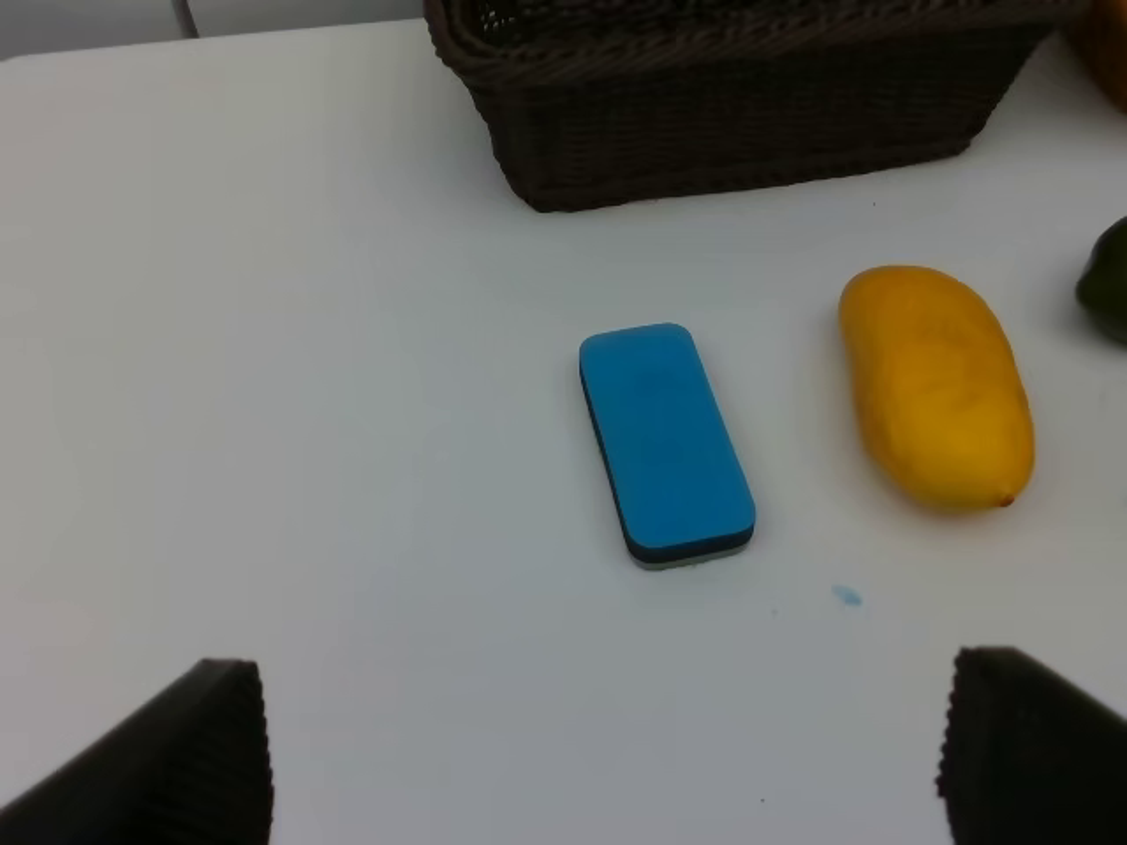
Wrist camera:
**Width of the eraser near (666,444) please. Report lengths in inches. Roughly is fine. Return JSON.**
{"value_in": 2}

